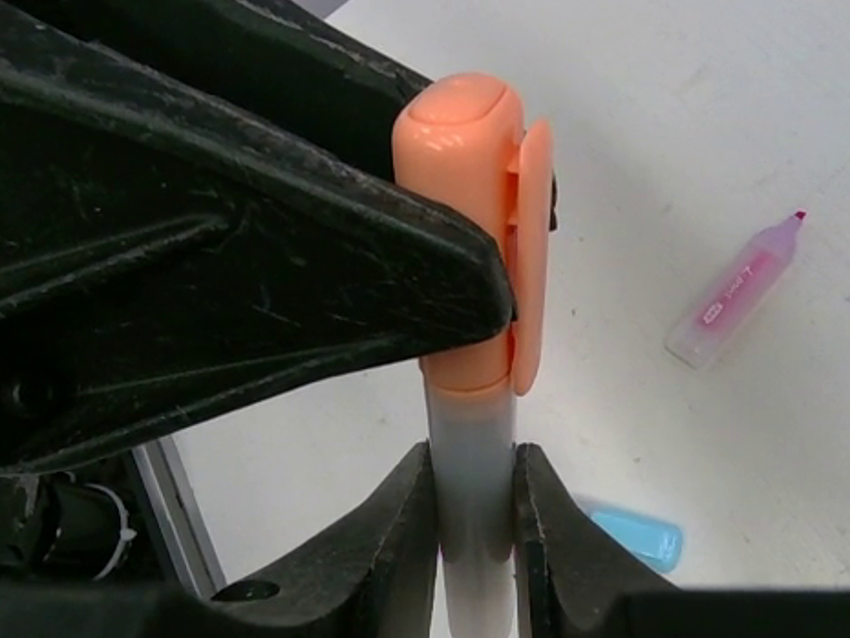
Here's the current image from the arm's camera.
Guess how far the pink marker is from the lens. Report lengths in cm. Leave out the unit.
37.8
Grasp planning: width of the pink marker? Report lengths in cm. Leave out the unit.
2.4
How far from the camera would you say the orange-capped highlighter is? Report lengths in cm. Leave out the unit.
8.6
